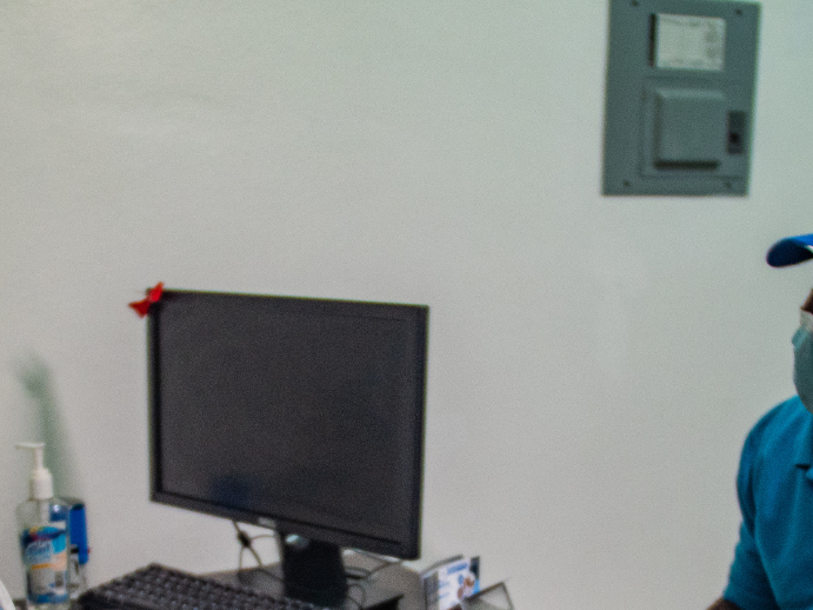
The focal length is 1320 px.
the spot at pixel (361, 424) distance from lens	1.45 m
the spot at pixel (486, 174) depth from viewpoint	1.90 m
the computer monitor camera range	1.51 m
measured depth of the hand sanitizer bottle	1.54 m
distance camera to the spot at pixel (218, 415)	1.59 m
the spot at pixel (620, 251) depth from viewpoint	2.05 m
